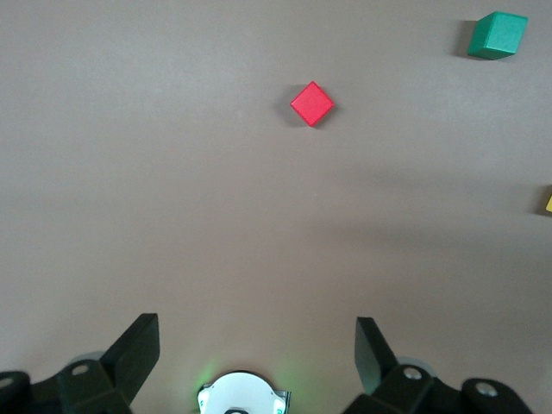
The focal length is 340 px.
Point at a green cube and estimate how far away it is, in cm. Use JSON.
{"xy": [498, 32], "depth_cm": 47.7}
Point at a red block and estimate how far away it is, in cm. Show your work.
Location: (311, 103)
Edges: (300, 92), (323, 115)
Size in pixels = √((323 − 300)² + (115 − 92)²) = 33 px
Physical size ≈ 5.0 cm
Distance from the camera = focal length × physical size / size in pixels = 340 × 5.0 / 33 = 51.5 cm
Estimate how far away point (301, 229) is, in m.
0.62
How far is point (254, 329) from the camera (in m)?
0.68
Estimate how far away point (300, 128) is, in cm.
57.1
